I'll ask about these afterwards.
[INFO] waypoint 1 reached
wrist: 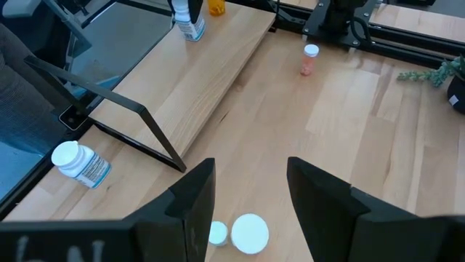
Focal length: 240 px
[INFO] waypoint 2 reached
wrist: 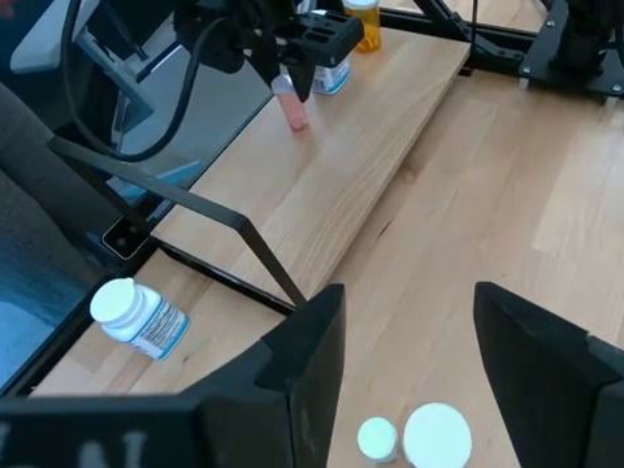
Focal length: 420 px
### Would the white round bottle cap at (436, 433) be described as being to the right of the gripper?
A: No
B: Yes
B

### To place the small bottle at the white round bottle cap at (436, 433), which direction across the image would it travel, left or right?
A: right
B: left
A

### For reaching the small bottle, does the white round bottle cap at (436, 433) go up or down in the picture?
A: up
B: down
A

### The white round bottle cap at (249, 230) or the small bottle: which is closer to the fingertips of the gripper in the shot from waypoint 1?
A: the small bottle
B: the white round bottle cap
B

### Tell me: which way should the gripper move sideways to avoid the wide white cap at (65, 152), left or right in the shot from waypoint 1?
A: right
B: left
A

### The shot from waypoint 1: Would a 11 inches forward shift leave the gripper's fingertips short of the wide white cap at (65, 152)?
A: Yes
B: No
B

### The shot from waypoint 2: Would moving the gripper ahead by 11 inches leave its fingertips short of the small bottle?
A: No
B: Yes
A

